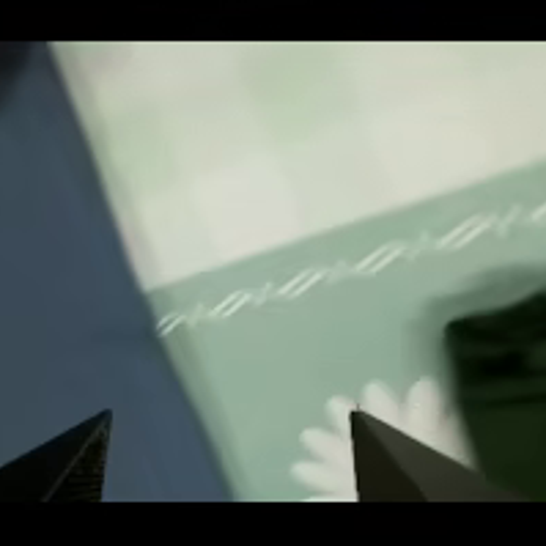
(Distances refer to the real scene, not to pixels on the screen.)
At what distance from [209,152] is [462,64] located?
11.0 centimetres

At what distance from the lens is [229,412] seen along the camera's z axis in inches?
12.61

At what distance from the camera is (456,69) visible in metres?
0.258

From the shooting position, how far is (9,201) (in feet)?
1.035

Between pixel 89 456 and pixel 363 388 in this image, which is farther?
pixel 363 388

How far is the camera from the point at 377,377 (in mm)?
297

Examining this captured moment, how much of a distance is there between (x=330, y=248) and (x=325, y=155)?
0.135ft

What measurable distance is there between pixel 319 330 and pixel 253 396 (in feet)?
0.164

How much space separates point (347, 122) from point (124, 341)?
0.156m

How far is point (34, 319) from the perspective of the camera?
1.087 feet

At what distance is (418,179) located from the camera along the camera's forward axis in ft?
0.890

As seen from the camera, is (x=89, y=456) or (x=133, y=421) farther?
(x=133, y=421)

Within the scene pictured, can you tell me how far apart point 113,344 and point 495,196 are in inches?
7.71

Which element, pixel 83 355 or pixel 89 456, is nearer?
pixel 89 456

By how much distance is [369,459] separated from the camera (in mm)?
177

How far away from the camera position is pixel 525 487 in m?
0.278

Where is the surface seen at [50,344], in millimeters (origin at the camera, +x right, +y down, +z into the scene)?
(-121, 39, 333)

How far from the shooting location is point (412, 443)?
0.551ft

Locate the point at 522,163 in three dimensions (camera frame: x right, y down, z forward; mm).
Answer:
(99, -43, 262)

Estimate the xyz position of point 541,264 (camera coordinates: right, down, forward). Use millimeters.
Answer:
(111, -3, 270)

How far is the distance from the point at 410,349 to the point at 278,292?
6.6cm
